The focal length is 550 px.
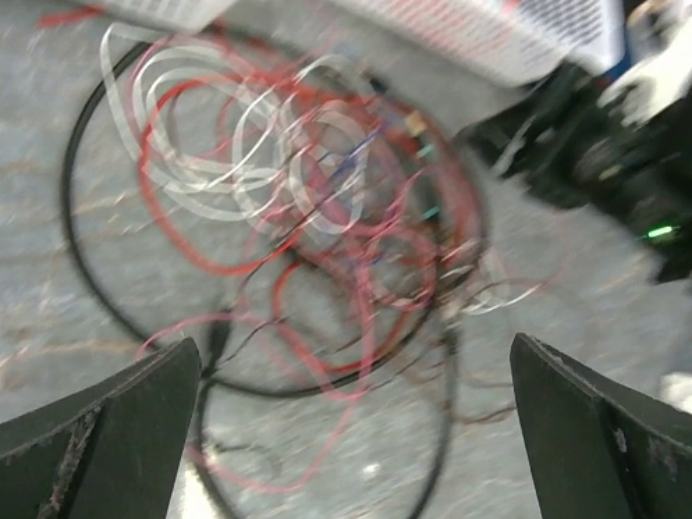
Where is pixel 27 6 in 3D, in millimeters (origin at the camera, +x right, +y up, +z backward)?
(-208, 165, -365)

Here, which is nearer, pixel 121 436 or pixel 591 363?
pixel 121 436

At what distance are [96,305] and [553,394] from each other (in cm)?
29.8

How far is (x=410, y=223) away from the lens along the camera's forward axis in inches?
18.98

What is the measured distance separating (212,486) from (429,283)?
0.779 ft

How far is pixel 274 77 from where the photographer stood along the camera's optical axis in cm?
44.9

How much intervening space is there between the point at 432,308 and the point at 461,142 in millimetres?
187

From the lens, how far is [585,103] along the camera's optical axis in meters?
0.38

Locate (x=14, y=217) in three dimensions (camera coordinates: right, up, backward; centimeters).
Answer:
(-19.7, 2.5, -32.7)

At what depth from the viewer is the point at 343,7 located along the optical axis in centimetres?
51.5

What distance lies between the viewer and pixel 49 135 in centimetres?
35.0

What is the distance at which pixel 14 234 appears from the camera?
32.5 centimetres

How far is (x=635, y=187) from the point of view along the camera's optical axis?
1.132 ft

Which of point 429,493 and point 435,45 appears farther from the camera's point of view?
point 435,45

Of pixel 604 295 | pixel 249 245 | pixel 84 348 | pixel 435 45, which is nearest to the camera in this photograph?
pixel 84 348

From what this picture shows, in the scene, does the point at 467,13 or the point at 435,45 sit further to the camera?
the point at 435,45

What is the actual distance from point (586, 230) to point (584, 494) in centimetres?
58.9

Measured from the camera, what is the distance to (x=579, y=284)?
0.60 metres

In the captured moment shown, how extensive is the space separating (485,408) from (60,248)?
358 mm

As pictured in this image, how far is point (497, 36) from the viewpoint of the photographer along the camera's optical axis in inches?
20.03

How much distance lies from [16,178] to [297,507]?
0.28 metres

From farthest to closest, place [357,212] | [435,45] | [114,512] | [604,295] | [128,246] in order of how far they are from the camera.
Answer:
[604,295], [435,45], [357,212], [128,246], [114,512]

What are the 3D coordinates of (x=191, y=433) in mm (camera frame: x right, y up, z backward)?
(-98, -111, -343)
